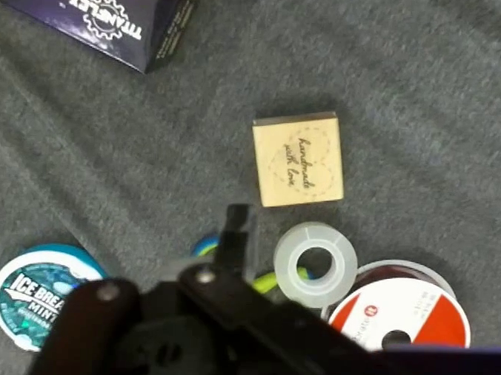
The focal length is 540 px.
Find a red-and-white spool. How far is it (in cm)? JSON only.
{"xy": [444, 322], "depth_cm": 35.7}
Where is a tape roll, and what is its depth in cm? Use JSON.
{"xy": [286, 261], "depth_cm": 34.0}
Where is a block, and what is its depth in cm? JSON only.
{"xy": [299, 160], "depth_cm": 31.8}
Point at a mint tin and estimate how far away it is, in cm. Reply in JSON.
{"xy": [26, 290], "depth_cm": 34.9}
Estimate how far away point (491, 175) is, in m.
0.354
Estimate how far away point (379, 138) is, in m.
0.341
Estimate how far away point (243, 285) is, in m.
0.112
